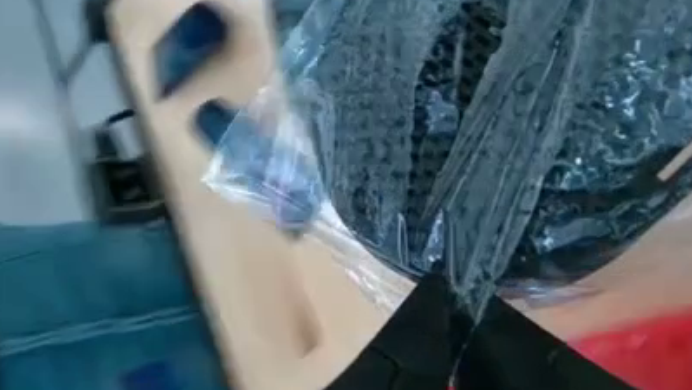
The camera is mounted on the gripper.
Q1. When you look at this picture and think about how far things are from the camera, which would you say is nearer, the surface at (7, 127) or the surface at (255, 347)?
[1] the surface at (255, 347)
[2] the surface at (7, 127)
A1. 1

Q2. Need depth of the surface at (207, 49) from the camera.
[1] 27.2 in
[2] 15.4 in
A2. 2

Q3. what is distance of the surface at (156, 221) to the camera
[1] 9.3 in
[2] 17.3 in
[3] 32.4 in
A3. 2

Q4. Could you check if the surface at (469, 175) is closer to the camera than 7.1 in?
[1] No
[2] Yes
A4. 2

